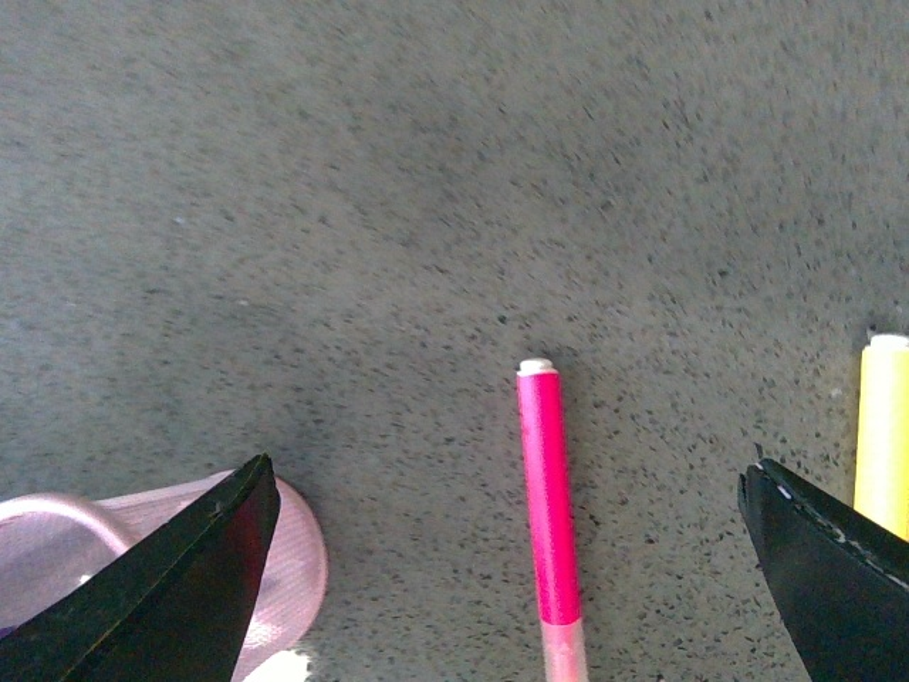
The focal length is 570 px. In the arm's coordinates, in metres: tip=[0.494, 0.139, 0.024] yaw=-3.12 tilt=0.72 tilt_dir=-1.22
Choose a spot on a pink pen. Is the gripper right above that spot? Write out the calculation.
Pink pen: at (537, 377)
Spot straight below the gripper: (558, 454)
Error right in the image: about -0.007 m
Error up in the image: about 0.029 m
Image right, in the arm's axes = (cos(yaw), sin(yaw)) = (cos(-3.12), sin(-3.12)) = (-1.000, -0.022)
Image up, in the arm's axes = (-sin(yaw), cos(yaw)) = (0.022, -1.000)
Move = error right * image right + error up * image up = -0.007 * (-1.000, -0.022) + 0.029 * (0.022, -1.000) = (0.008, -0.029) m
New position = tip + move = (0.494, 0.139) + (0.008, -0.029) = (0.502, 0.110) m
Distance to move = sqrt(0.008^2 + (-0.029)^2) = 0.030 m
Lined up (within 0.02 m)? 0.030 >= 0.02, so no
